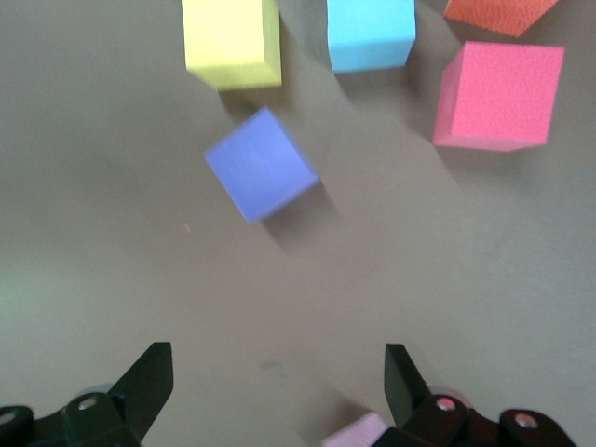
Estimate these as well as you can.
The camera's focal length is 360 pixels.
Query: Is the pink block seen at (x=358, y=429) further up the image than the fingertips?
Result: No.
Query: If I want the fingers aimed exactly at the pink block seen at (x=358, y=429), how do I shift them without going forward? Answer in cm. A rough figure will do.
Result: Right 6 centimeters, down 14 centimeters.
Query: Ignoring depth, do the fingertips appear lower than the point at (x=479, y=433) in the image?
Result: No.
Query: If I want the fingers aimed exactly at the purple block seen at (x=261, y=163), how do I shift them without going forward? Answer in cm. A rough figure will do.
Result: Left 2 centimeters, up 10 centimeters.
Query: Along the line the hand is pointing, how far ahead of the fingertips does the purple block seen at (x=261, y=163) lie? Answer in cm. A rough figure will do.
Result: Roughly 11 centimeters.
